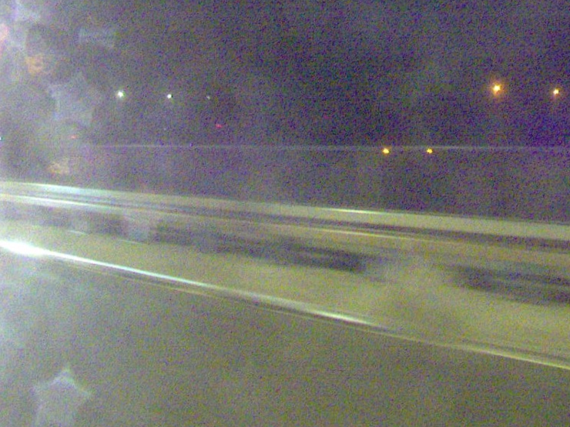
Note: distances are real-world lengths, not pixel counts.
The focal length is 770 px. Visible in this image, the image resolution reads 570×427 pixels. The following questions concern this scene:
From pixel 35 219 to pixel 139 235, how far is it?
3.75m

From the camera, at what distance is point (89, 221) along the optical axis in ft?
34.8

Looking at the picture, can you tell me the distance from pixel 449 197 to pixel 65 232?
5.36 metres

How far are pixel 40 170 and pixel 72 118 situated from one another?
62.7 metres

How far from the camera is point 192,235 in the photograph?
10369 millimetres

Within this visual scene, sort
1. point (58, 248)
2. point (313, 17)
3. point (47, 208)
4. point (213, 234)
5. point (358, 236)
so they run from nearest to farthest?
point (313, 17) < point (358, 236) < point (213, 234) < point (58, 248) < point (47, 208)

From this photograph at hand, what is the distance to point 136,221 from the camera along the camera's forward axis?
9546mm

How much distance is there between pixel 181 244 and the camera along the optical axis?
968cm

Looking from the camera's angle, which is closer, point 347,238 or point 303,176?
point 347,238

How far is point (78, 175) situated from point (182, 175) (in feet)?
12.1

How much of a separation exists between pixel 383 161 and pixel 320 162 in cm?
124

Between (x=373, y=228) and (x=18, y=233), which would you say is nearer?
(x=373, y=228)

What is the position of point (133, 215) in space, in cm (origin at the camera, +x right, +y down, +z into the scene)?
(-182, 1, 929)

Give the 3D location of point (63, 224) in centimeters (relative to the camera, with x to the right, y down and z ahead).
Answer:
(-344, 15, 1203)

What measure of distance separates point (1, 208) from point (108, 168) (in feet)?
10.5

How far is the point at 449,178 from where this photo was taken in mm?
9624

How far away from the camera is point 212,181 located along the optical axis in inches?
506

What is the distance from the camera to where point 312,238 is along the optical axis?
23.5 ft

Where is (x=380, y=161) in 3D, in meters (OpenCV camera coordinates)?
(1.27, -0.67, 10.29)

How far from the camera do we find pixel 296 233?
23.9ft

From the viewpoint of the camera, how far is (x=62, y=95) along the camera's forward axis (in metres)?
78.7

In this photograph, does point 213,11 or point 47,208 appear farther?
point 47,208

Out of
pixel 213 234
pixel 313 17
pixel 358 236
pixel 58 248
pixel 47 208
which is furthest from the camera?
pixel 47 208
